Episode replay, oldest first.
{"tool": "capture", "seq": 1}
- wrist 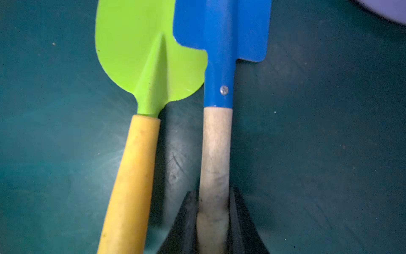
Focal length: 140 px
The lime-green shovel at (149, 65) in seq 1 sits 0.091 m from the camera.
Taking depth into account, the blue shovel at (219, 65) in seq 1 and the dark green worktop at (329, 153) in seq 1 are 0.094 m apart.
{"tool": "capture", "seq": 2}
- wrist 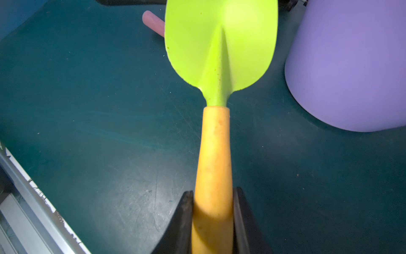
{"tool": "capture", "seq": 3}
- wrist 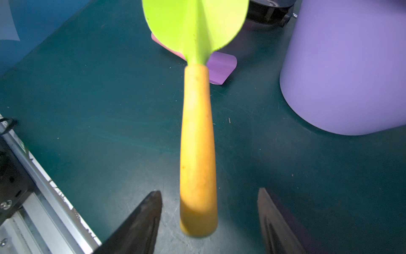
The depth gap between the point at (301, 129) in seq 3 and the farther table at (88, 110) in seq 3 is 0.079 m.
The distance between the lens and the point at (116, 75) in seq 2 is 0.277 m.
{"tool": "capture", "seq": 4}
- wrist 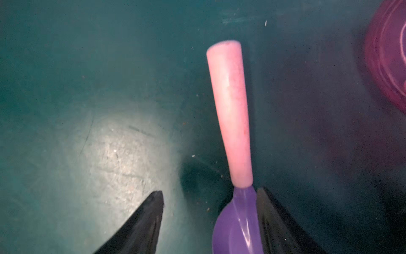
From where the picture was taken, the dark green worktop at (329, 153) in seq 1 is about 0.098 m away.
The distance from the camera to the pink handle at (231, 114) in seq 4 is 0.101 m.
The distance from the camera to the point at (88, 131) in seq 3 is 0.278 m.
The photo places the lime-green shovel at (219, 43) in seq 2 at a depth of 0.099 m.
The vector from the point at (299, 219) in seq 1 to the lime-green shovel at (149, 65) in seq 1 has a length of 0.142 m.
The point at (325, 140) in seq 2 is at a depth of 0.193 m.
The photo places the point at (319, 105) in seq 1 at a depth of 0.097 m.
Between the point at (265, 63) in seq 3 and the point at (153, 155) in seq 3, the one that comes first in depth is the point at (153, 155) in seq 3.
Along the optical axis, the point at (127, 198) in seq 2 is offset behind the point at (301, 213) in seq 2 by 0.028 m.
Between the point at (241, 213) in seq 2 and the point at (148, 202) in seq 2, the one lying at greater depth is the point at (148, 202) in seq 2.
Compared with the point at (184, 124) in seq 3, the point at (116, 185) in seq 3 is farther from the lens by 0.121 m.
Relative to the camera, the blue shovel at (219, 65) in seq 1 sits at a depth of 0.083 m.
